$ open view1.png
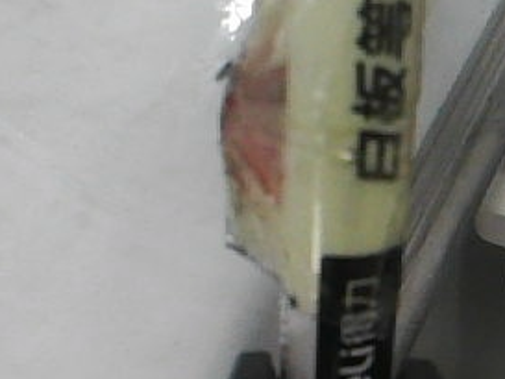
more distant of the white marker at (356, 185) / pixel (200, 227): Pixel (200, 227)
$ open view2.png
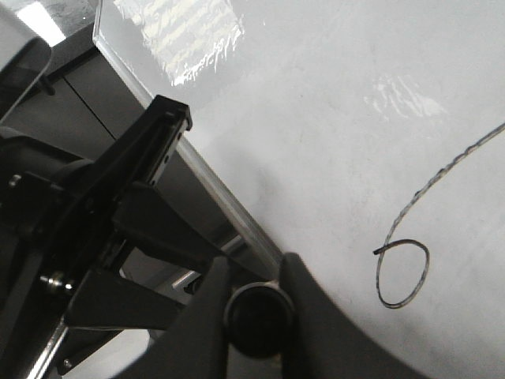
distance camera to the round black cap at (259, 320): 86mm
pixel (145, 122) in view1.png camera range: 189mm
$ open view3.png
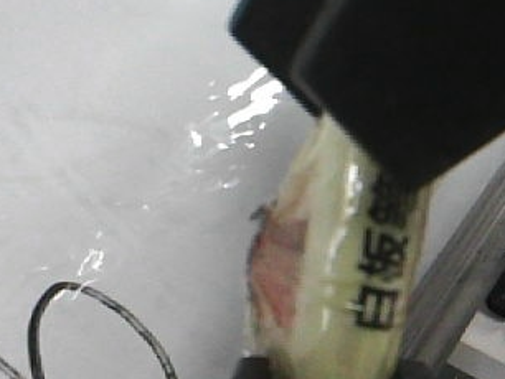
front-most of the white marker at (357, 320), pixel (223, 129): The white marker at (357, 320)
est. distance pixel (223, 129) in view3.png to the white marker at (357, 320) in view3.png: 132mm
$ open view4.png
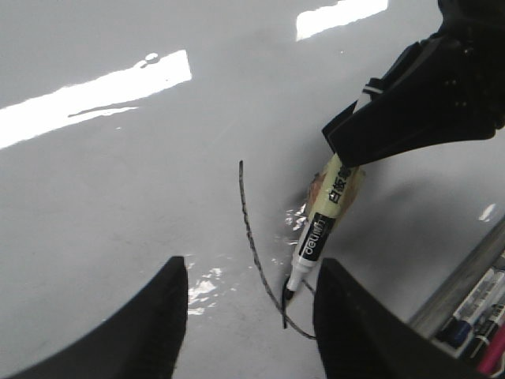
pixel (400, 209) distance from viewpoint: 306mm
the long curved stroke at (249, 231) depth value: 242mm
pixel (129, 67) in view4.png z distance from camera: 233mm
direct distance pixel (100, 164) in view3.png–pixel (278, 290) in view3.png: 106mm
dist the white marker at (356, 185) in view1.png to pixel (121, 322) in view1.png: 95mm
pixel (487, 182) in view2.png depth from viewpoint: 179mm
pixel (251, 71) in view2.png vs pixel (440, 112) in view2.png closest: Pixel (440, 112) in view2.png
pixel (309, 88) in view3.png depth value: 92mm
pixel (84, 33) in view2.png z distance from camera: 801mm
